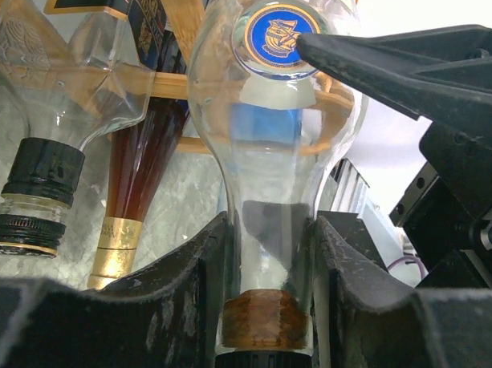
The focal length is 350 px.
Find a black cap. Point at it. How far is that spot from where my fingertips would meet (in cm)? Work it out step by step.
Where the fingertips would meet: at (274, 218), depth ≈ 14.9 cm
Black cap: at (45, 173), depth ≈ 16.2 cm
Forward = object depth − fingertip depth = 16.2 − 14.9 = 1.3 cm
Right of the fingertips ≈ -10.9 cm
Down from the fingertips ≈ -1.9 cm
Distance = √(forward² + right² + down²) = √(1.3² + (-10.9)² + (-1.9)²) = 11.1 cm
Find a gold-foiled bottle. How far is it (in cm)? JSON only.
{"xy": [144, 143], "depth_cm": 28.1}
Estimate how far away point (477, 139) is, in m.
0.100
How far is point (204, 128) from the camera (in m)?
0.132
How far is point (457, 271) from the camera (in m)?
0.144
